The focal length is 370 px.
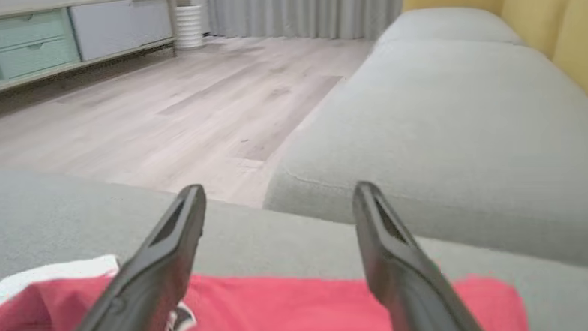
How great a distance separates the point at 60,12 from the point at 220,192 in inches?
65.04

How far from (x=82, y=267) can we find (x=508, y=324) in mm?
304

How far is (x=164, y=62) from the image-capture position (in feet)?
9.139

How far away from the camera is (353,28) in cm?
343.0

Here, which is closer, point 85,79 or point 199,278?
point 199,278

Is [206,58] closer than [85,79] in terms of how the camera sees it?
No

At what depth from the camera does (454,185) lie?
0.497 meters

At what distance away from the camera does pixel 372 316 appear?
23.4 cm

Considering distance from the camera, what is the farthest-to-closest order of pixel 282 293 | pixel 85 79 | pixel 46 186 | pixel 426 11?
pixel 85 79 → pixel 426 11 → pixel 46 186 → pixel 282 293

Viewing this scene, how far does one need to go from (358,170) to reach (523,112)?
0.351m

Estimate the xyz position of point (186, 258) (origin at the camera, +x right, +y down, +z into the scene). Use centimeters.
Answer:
(-2.6, 2.3, 8.9)

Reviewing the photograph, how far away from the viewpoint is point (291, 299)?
0.814 feet

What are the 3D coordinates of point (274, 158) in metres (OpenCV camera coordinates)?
(-0.070, -0.023, 1.323)

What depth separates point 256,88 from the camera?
2123 millimetres

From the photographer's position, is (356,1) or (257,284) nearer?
(257,284)

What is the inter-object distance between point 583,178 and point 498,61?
0.608 meters

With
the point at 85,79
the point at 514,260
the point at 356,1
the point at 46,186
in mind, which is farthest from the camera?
the point at 356,1

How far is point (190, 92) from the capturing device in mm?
2082

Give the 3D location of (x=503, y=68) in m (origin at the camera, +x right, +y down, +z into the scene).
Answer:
(0.519, -0.240, 0.939)

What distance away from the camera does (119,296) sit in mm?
71

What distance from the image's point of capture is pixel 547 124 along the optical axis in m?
0.624

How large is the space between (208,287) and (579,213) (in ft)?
1.446

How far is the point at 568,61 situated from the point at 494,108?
64.0 cm
